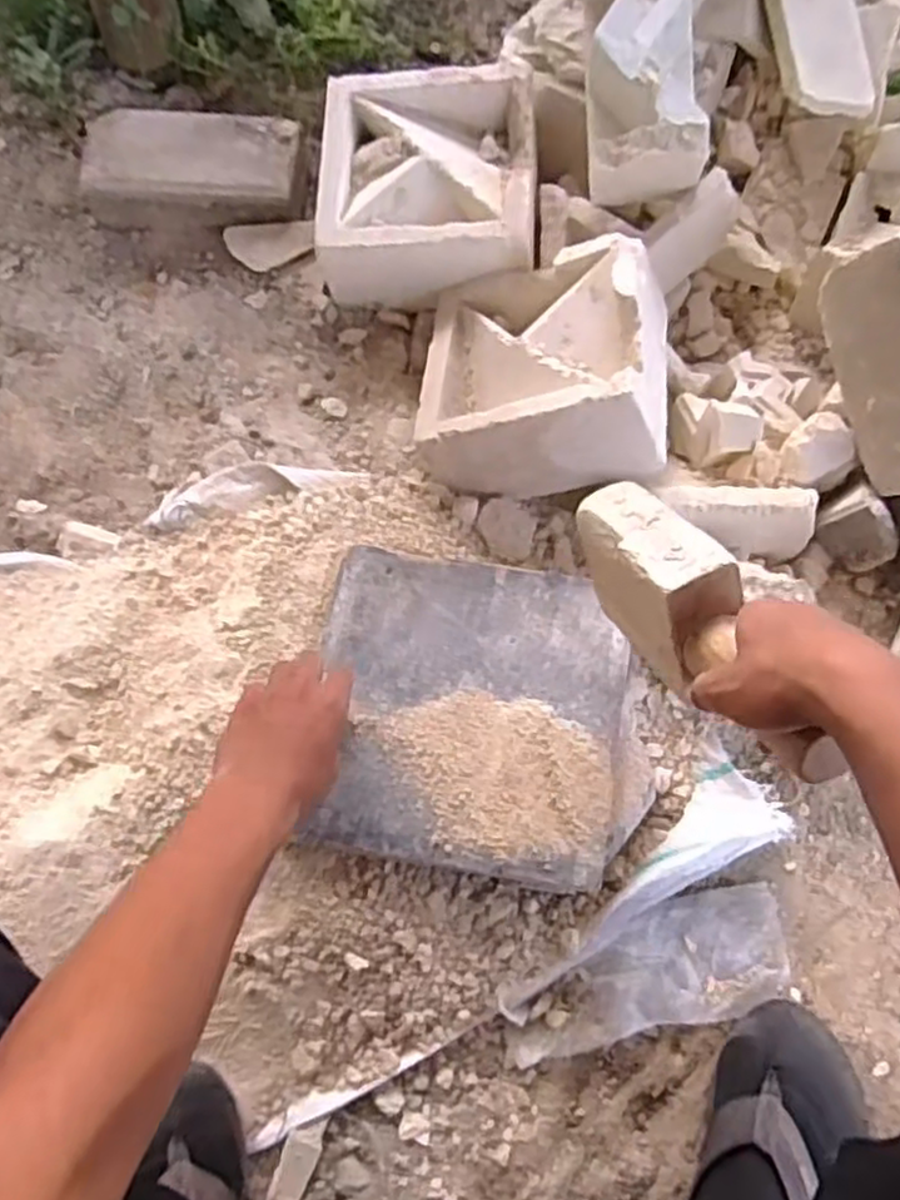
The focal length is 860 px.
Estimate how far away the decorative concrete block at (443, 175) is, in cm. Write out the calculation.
Edges: (418, 69), (418, 310)
Physical size ≈ 23.8 cm
Size in pixels = 310 − 69 = 241 px
Distance = focal length × physical size ÷ size in pixels = 860 × 23.8 ÷ 241 = 84.9 cm
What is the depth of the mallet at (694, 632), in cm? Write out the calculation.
Edges: (599, 489), (823, 782)
Physical size ≈ 22.2 cm
Size in pixels = √((823 − 599)² + (782 − 489)²) = 369 px
Distance = focal length × physical size ÷ size in pixels = 860 × 22.2 ÷ 369 = 51.7 cm
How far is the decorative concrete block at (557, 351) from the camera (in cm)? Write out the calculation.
Edges: (564, 250), (564, 494)
Physical size ≈ 22.2 cm
Size in pixels = 494 − 250 = 244 px
Distance = focal length × physical size ÷ size in pixels = 860 × 22.2 ÷ 244 = 78.2 cm
